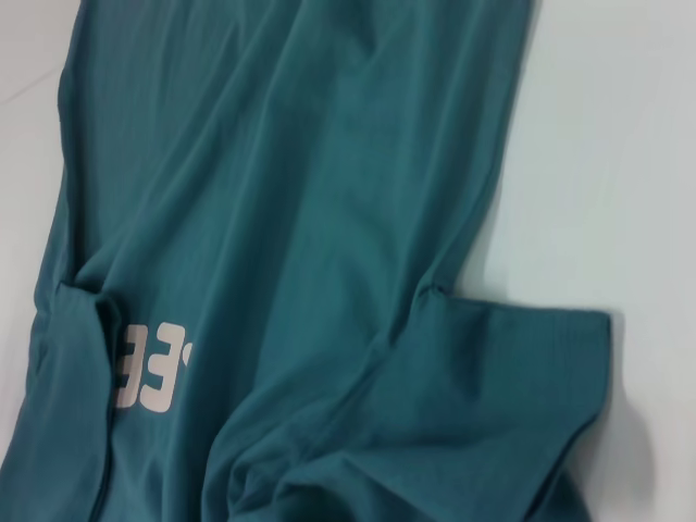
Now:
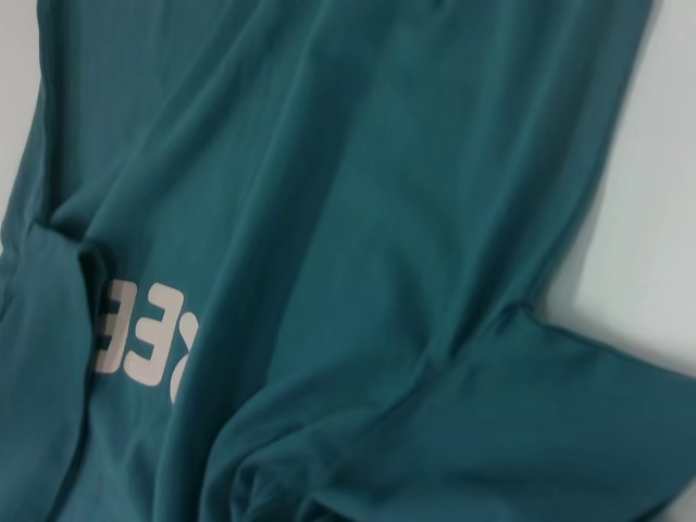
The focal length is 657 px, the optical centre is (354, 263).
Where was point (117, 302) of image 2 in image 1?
[133, 344]
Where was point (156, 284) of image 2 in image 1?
[162, 323]
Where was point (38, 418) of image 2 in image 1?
[71, 454]
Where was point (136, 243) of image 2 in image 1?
[145, 289]
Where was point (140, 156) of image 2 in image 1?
[143, 213]
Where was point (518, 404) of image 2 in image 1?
[443, 373]
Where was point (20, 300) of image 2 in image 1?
[52, 353]
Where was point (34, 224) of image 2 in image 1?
[60, 284]
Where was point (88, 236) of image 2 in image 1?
[105, 288]
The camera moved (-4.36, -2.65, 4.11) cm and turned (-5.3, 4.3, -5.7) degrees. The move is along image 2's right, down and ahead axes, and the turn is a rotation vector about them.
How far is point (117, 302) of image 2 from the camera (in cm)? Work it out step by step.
Match in image 1: (133, 344)
Lens distortion: small
With the camera's turn undone = (133, 344) rotated by (5.3, -4.3, 5.7) degrees = (74, 259)
Disparity in x = 74 - 117 = -43 px
Pixels from centre = 74 - 354 = -280 px
Depth = (focal length * move right - pixels from centre * move ahead) / disparity = (657 * (-4.36) - (-280) * 4.11) / (-43) = (-2864.52 - (-1150.8)) / (-43) = -1713.72 / (-43) = 39.9 cm
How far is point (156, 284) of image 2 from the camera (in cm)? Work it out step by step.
Match in image 1: (162, 323)
Lens distortion: small
With the camera's turn undone = (162, 323) rotated by (5.3, -4.3, 5.7) degrees = (106, 241)
Disparity in x = 106 - 156 = -50 px
Pixels from centre = 106 - 354 = -248 px
Depth = (focal length * move right - pixels from centre * move ahead) / disparity = (657 * (-4.36) - (-248) * 4.11) / (-50) = (-2864.52 - (-1019.28)) / (-50) = -1845.24 / (-50) = 36.9 cm
